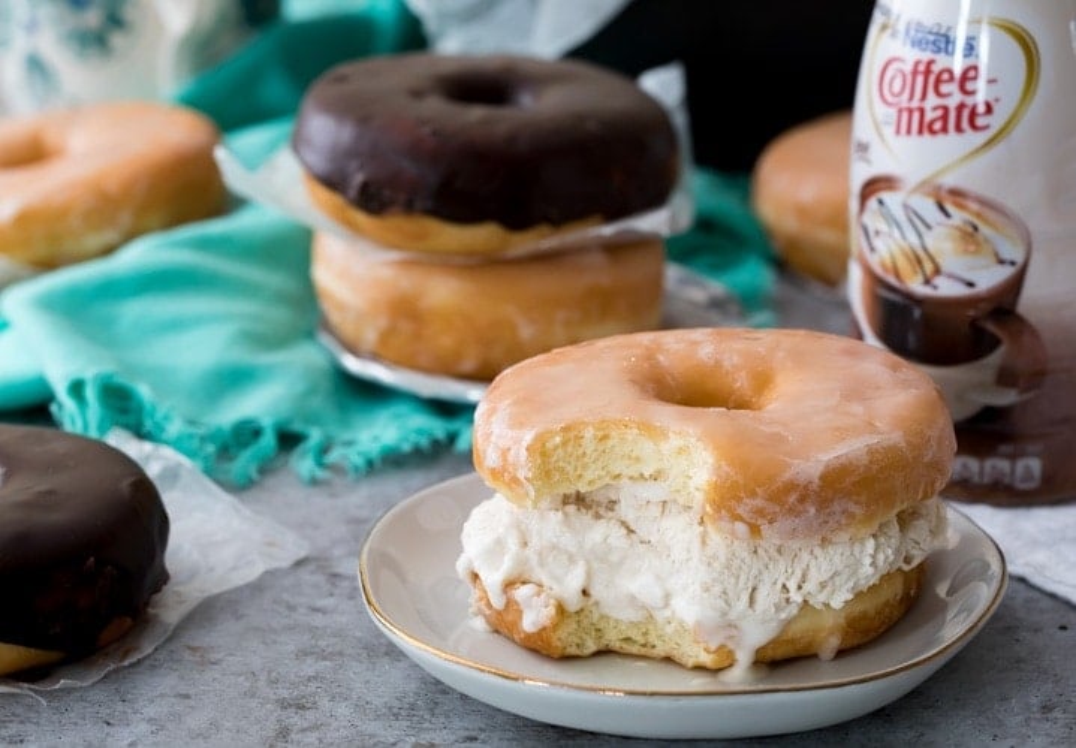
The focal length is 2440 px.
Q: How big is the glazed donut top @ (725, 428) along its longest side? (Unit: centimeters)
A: 9.3
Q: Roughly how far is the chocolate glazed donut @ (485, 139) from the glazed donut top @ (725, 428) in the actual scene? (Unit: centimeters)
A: 18.5
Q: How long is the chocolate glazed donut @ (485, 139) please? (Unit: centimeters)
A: 10.0
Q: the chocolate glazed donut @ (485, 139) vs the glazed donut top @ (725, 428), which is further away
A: chocolate glazed donut
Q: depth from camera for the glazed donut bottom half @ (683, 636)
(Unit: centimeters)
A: 47.4
